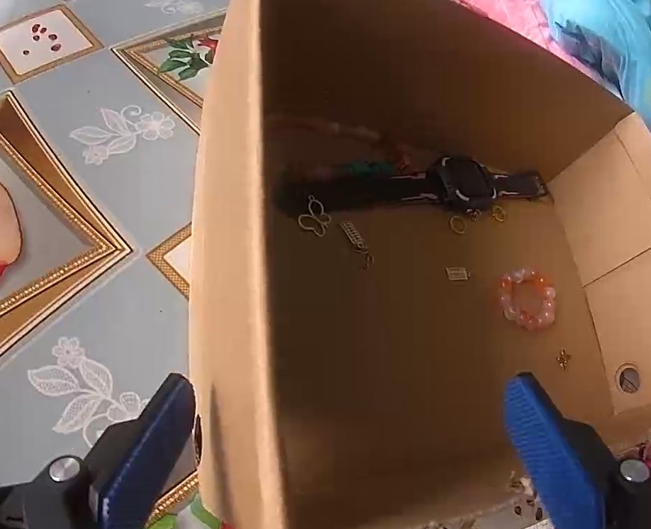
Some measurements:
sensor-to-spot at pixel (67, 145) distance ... 19 cm
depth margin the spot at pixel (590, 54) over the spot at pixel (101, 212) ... 29 cm
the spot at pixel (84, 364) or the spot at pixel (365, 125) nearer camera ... the spot at pixel (84, 364)
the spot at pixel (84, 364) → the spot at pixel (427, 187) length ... 22 cm
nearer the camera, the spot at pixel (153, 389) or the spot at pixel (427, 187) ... the spot at pixel (153, 389)
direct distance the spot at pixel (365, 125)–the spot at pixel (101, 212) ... 17 cm
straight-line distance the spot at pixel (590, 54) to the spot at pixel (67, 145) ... 62 cm
